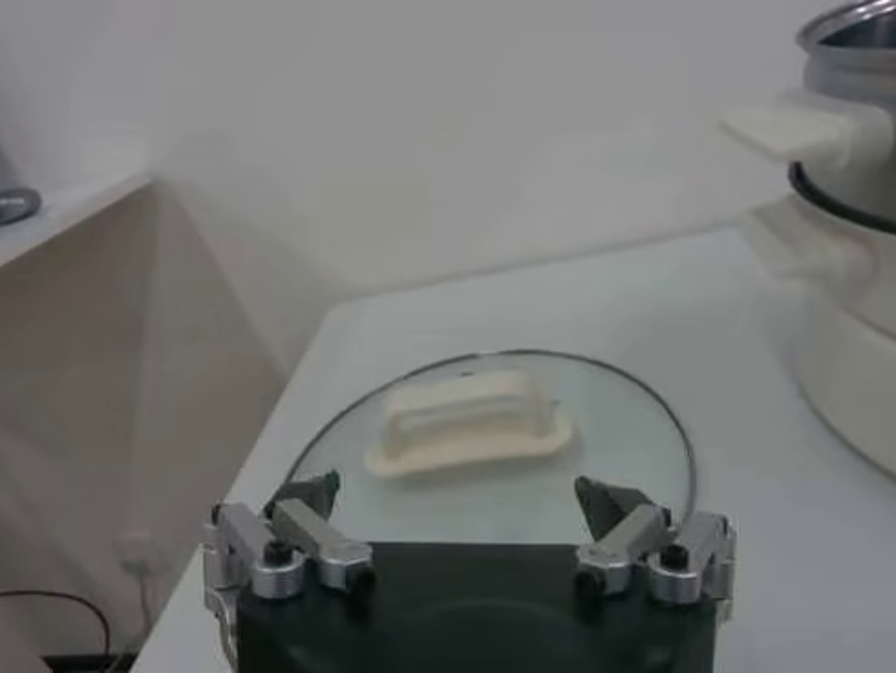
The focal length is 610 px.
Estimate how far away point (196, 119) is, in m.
0.66
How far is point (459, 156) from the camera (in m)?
0.64
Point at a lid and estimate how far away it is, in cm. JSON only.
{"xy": [459, 448], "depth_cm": 38.1}
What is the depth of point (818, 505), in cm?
31.5
